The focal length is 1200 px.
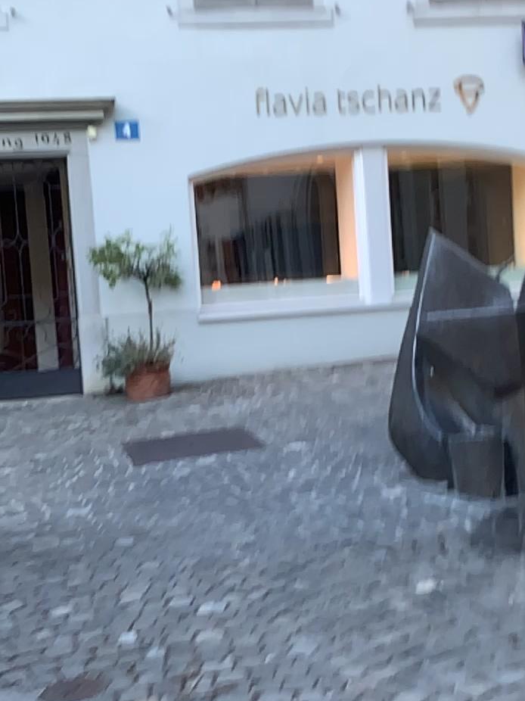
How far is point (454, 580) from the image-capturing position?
14.0ft

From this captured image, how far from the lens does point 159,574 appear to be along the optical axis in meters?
4.81

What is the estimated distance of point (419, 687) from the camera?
11.0ft

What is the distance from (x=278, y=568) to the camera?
4.66m

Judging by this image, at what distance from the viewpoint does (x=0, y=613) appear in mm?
4551
